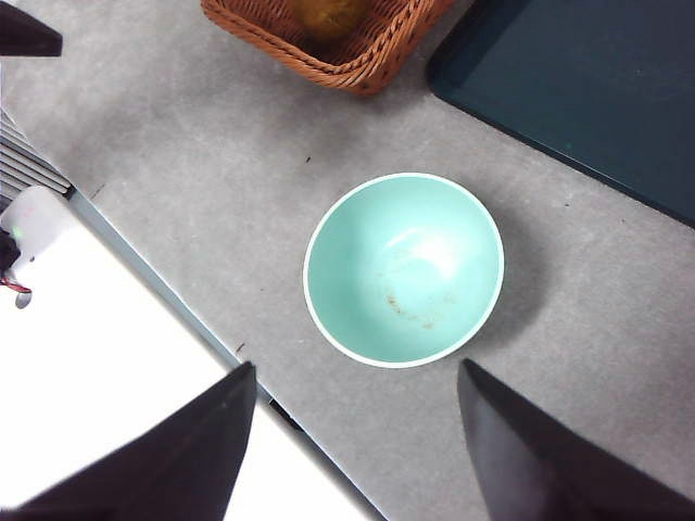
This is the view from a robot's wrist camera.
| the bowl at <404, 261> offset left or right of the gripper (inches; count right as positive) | +1.3 |
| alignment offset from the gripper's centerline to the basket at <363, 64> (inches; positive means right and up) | (+0.2, +2.9) |
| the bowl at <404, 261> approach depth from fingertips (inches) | 8.5 |
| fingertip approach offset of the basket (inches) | 10.0 |
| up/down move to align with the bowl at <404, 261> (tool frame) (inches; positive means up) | -2.1 |
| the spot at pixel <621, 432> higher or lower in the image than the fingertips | lower |
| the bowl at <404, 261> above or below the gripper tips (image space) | above |
